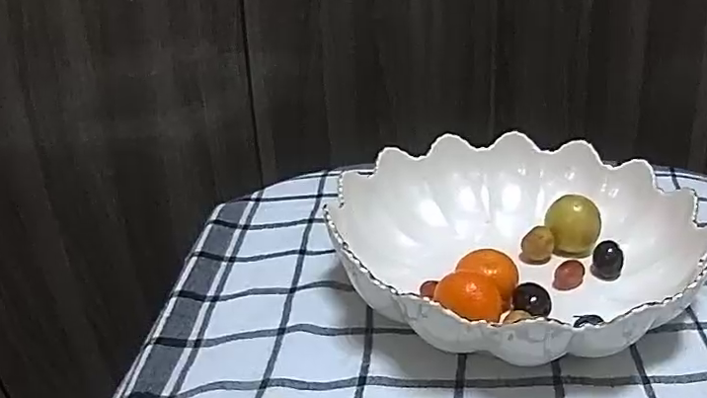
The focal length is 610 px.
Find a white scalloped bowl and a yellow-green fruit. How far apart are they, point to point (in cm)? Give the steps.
White scalloped bowl: at (402, 224), depth: about 49.6 cm
Yellow-green fruit: at (572, 220), depth: about 46.4 cm
Offset across the image: about 13.3 cm
Depth offset = 49.6 - 46.4 = 3.2 cm
Straight-line distance = sqrt(offset across the image^2 + depth offset^2) = sqrt(13.3^2 + 3.2^2) = 13.7 cm
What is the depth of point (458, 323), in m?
0.325
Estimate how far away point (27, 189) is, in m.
0.532
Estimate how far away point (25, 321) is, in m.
0.576
